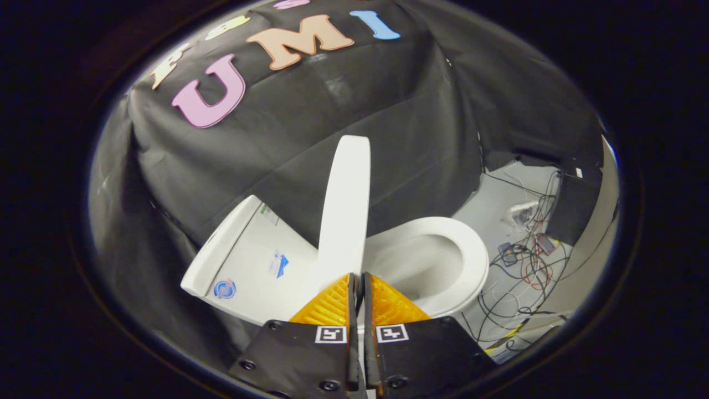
Where in the image do you see any seat, and how far from the camera (in cm)?
Answer: 471,249, 33 cm
